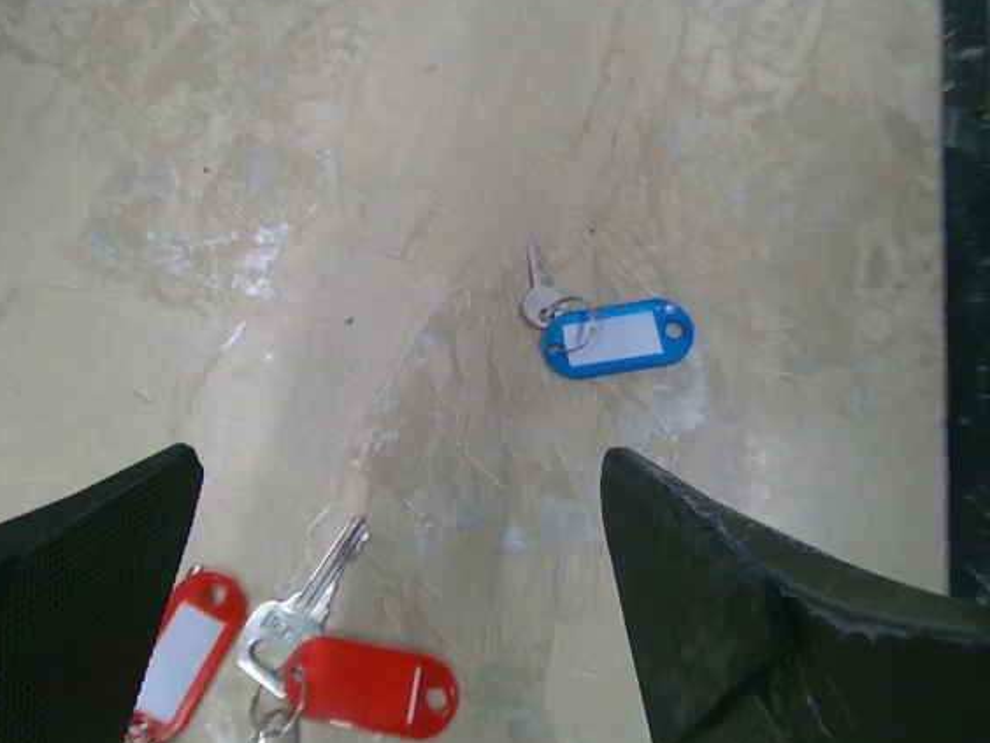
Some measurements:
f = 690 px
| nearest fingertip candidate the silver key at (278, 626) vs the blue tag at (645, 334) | The silver key |
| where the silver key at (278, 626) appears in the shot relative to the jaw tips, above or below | Below |
